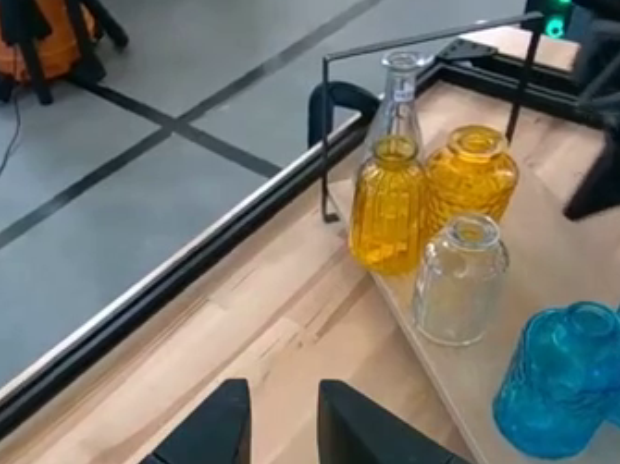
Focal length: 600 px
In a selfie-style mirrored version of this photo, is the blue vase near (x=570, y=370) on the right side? no
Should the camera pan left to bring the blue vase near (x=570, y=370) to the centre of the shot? no
